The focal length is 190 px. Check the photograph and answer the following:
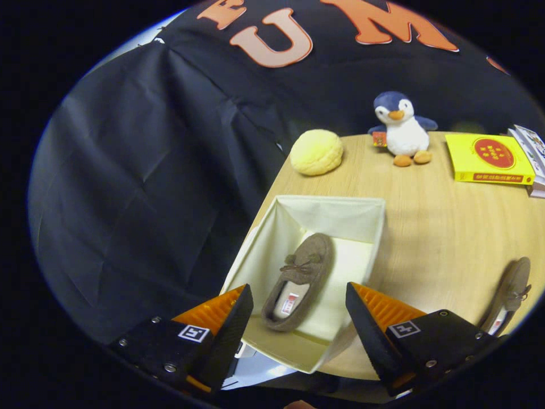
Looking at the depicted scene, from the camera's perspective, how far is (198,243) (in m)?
0.75

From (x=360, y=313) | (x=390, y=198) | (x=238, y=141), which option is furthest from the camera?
(x=238, y=141)

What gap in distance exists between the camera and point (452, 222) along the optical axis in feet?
0.79

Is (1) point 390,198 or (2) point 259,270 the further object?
(1) point 390,198

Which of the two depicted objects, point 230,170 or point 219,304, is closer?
point 219,304

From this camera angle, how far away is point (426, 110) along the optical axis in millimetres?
373

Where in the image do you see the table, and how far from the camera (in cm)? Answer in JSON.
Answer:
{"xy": [440, 227], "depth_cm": 25.6}

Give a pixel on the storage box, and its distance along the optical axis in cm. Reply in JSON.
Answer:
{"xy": [281, 227], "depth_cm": 33.4}

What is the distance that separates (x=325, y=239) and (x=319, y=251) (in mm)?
30

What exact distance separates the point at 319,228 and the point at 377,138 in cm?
32.5

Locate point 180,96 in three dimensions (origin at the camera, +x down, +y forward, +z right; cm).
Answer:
(-57.4, 64.7, -45.3)

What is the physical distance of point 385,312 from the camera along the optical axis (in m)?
0.08

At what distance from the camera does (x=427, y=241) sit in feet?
0.86

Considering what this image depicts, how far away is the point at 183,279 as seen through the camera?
66.8 cm

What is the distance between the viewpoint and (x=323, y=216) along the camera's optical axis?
301 millimetres

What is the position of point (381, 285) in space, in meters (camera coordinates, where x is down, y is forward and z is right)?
(0.174, 0.272, 0.199)

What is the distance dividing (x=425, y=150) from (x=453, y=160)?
0.08m

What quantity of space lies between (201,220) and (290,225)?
1.794 feet

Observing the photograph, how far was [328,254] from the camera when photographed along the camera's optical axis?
1.032 ft
